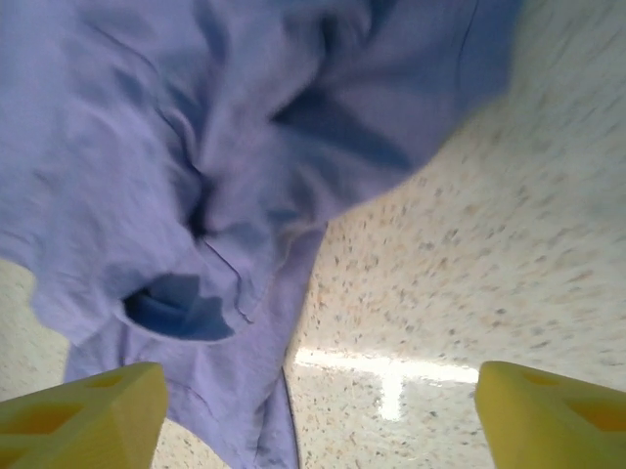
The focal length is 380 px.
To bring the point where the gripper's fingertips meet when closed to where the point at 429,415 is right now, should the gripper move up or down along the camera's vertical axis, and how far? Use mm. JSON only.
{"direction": "down", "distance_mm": 45}

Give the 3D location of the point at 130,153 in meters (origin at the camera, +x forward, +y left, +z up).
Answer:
(0.198, 0.096, 0.044)

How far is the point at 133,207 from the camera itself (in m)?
0.207

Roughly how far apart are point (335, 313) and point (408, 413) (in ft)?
0.184

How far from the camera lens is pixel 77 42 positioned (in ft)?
0.604

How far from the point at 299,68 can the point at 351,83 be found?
0.025 m

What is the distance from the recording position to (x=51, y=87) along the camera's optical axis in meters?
0.252

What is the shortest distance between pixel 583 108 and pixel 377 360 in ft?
0.418

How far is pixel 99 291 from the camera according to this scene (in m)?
0.216

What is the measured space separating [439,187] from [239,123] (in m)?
0.084

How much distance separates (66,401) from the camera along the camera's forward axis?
7.1 cm

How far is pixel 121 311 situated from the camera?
202 mm

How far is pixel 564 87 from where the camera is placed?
5.06 inches

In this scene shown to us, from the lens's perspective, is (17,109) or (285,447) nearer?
(285,447)

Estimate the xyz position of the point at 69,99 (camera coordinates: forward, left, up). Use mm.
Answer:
(194, 125, 72)

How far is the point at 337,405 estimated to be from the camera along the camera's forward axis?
191 mm

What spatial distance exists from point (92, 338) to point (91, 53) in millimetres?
172

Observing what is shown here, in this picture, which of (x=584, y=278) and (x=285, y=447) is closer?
(x=584, y=278)

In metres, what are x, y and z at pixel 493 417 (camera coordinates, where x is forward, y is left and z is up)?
(0.085, -0.040, -0.040)

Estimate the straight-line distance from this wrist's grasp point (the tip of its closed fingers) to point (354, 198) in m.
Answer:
0.082

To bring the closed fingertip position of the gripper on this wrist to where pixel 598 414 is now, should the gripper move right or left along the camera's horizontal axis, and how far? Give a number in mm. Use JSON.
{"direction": "right", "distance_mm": 51}

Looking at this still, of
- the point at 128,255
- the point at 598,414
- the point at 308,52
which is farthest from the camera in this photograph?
the point at 128,255

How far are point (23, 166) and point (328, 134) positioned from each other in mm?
259

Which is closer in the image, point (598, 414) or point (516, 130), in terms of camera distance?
point (598, 414)

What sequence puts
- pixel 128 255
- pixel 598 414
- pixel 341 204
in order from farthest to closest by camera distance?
pixel 128 255 → pixel 341 204 → pixel 598 414

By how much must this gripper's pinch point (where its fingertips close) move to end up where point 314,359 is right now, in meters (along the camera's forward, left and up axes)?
(0.100, 0.001, -0.026)

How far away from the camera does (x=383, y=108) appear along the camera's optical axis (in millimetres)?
150
